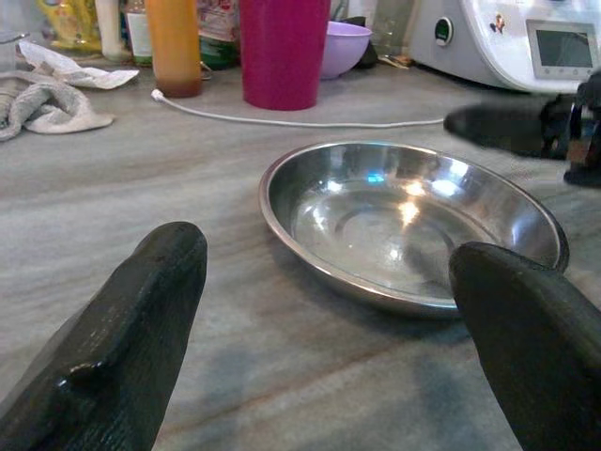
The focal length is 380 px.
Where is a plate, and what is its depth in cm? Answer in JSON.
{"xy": [404, 220], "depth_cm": 22.7}
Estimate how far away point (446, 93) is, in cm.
50.3
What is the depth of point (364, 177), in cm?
25.6
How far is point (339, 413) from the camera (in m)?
0.127
